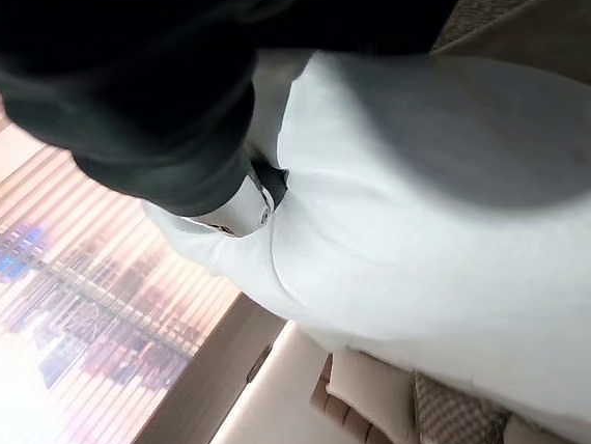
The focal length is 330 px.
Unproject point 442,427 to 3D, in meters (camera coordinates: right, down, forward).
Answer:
(0.444, 0.626, 1.010)

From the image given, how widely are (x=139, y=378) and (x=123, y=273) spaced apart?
1.789ft

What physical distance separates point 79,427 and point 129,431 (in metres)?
0.229

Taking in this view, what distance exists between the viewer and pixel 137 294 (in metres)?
1.602

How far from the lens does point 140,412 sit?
159.7 centimetres

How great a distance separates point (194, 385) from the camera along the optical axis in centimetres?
167.1

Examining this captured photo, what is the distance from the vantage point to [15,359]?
51.34 inches

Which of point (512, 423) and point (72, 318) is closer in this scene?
point (512, 423)

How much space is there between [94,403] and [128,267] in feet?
2.140

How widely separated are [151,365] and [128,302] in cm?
36.2

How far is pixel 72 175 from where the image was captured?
137.8 centimetres

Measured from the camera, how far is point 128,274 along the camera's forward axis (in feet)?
5.151

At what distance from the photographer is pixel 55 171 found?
4.387 feet

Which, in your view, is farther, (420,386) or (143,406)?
(143,406)

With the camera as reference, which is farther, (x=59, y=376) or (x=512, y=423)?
(x=59, y=376)

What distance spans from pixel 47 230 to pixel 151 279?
50.5cm

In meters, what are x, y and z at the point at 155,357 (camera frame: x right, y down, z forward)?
(-0.731, 0.704, 1.654)

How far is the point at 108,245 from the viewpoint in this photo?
4.925ft

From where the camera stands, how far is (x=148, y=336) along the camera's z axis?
1639 millimetres

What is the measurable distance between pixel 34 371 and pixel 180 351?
0.639 metres

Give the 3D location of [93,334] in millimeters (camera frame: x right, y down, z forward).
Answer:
(-951, 530, 1489)
